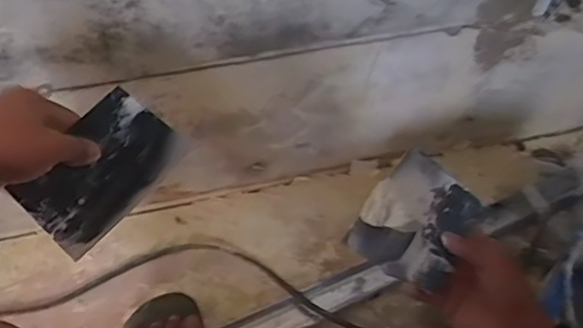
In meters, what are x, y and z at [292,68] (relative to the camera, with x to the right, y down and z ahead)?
(0.002, -0.119, 0.745)

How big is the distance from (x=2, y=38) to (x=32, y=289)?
410 mm

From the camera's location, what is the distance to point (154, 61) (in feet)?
2.188

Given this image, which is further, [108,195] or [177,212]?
[177,212]

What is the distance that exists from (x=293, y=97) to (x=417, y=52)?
176 mm

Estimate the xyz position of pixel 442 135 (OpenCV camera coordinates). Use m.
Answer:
(0.251, -0.048, 0.992)

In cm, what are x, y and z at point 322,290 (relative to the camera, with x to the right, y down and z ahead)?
(4.6, 18.8, 88.7)

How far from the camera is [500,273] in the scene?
0.580m

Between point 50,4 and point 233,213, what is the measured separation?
0.444m

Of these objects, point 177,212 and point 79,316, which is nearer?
point 79,316

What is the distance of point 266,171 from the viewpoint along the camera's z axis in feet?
3.072

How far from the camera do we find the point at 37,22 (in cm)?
58.4

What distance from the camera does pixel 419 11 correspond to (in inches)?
28.86

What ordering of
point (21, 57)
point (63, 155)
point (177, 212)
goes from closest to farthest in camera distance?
point (63, 155) → point (21, 57) → point (177, 212)

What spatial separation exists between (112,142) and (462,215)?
14.60 inches

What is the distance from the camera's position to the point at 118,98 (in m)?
0.506

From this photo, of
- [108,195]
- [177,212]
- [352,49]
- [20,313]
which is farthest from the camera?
[177,212]

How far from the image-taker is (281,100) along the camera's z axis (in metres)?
0.786

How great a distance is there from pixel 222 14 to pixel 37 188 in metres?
0.266

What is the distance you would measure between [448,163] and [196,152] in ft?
1.409

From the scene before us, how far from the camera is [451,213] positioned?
25.44 inches

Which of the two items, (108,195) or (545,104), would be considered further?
(545,104)

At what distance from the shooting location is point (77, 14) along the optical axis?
58.5 centimetres
